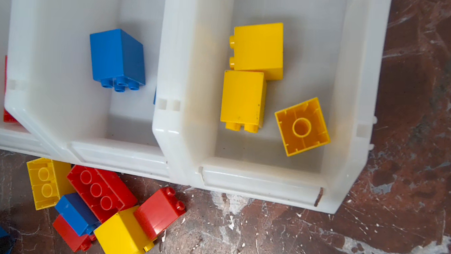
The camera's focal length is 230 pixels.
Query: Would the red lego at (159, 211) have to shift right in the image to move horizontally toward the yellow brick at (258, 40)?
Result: yes
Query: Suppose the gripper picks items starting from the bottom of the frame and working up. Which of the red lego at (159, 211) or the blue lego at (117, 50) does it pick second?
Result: the blue lego
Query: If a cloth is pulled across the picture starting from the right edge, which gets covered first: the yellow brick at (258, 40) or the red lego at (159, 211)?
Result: the yellow brick
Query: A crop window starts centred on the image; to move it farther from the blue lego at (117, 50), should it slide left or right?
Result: right
